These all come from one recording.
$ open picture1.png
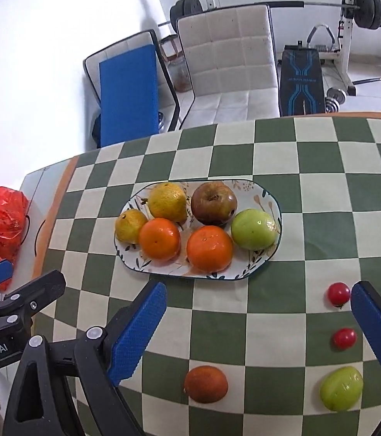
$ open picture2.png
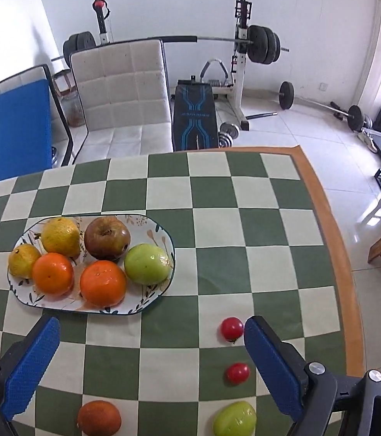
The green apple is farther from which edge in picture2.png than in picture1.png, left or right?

right

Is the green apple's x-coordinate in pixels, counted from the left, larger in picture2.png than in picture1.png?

no

